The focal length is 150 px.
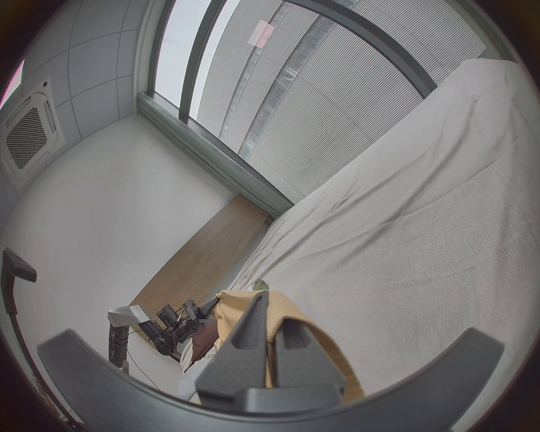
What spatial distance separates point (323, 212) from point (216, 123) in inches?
53.33

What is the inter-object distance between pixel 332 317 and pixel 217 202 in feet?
4.602

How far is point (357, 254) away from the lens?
285 mm

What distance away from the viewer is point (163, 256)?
0.974m

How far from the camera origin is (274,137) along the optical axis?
1.093m

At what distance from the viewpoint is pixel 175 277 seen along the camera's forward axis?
0.906 metres

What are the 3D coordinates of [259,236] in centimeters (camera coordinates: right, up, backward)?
(-10.3, -19.5, -144.4)

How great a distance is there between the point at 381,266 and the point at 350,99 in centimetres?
97.9

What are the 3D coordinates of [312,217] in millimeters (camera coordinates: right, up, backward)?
(208, -6, -689)

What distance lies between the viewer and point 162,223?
3.536 ft

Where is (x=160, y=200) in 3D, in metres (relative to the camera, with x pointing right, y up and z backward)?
(-1.001, 0.148, -1.149)

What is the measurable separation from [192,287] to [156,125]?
2.006 metres

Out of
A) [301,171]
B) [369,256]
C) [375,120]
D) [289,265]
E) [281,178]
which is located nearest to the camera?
[369,256]

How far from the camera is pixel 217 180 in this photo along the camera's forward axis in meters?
1.543

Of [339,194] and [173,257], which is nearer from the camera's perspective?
[339,194]

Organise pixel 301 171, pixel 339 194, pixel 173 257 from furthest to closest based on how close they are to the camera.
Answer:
pixel 301 171 → pixel 173 257 → pixel 339 194

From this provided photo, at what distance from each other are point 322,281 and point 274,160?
1122 mm

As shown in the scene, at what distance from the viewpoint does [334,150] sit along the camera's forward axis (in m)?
0.926

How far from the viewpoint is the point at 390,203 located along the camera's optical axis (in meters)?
0.289

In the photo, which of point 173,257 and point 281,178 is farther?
point 281,178

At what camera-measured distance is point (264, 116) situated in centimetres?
101.2

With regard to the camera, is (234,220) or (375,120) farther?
(234,220)

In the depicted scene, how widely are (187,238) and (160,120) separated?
1423 mm
